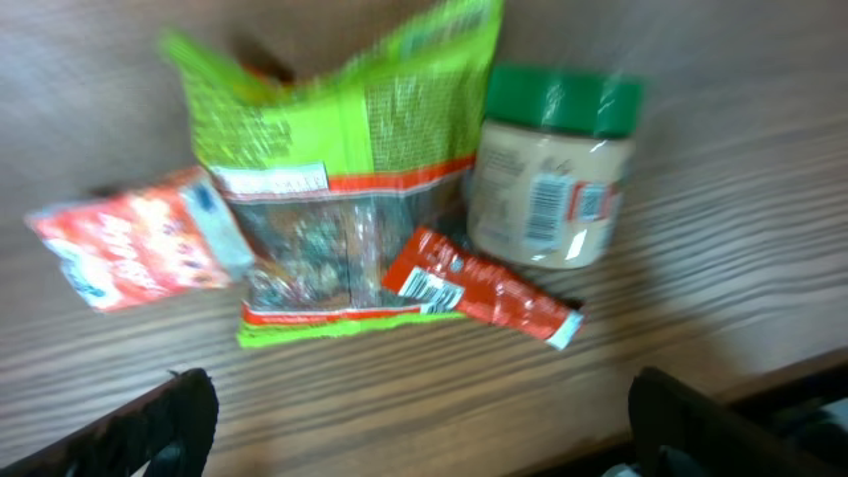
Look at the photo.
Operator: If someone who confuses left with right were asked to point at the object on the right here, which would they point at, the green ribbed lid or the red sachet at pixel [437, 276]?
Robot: the red sachet
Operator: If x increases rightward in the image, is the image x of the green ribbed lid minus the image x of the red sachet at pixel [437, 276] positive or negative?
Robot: positive
